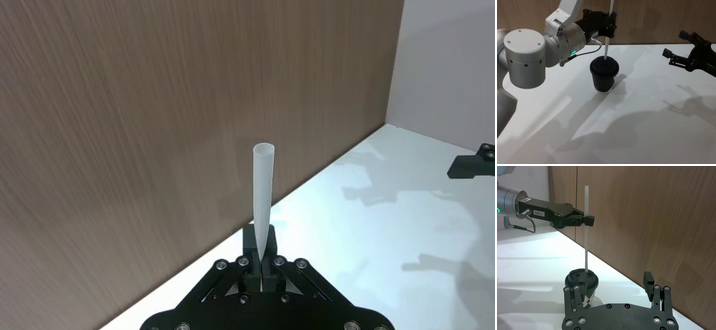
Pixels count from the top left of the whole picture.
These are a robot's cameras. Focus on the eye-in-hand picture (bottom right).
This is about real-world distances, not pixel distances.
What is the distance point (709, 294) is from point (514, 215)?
494 mm

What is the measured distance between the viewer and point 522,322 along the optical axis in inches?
13.26

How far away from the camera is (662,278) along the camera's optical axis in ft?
1.459

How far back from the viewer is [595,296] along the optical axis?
44.5 cm

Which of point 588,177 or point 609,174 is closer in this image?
point 609,174

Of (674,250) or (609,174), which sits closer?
(674,250)

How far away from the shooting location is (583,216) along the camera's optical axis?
27.7cm

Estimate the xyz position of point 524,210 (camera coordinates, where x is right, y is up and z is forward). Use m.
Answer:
(-0.158, 0.072, 0.253)

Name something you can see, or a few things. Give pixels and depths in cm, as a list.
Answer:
- cup [594,281]: 35.1 cm

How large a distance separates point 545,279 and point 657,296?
45.1 cm

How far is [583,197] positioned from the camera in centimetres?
65.8

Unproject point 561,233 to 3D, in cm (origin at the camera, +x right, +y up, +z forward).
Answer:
(-30.5, 9.8, 90.4)

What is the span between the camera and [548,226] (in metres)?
0.964

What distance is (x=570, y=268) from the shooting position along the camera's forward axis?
0.567 metres

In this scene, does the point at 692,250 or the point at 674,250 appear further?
the point at 674,250

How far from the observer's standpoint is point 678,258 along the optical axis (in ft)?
1.280

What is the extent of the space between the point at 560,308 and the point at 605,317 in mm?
338

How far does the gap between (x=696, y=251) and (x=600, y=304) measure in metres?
0.315
